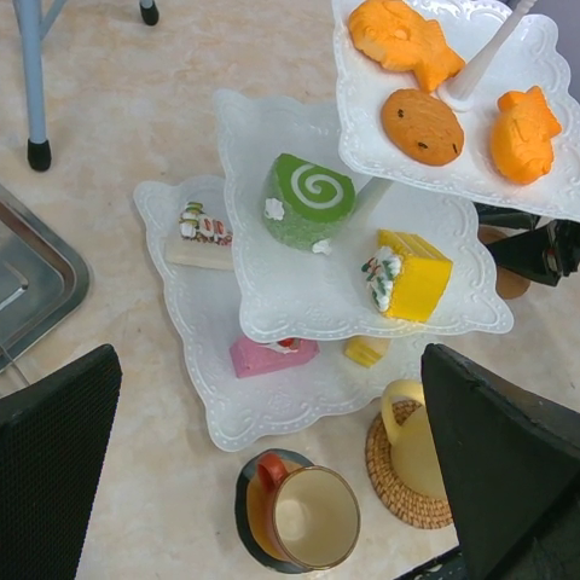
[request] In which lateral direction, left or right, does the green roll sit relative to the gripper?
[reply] right
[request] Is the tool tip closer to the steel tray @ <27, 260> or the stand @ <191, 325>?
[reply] stand
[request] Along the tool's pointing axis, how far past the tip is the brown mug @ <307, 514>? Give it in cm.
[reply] 3.1
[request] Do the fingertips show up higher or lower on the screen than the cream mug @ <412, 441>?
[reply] higher
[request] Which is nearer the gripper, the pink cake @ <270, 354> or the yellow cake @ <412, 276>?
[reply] yellow cake
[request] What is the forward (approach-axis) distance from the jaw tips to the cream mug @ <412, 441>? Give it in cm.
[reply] 8.5
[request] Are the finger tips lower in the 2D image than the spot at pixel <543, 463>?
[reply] no
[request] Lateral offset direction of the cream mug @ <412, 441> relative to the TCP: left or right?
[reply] right
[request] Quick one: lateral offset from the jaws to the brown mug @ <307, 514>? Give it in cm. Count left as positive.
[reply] -2.5
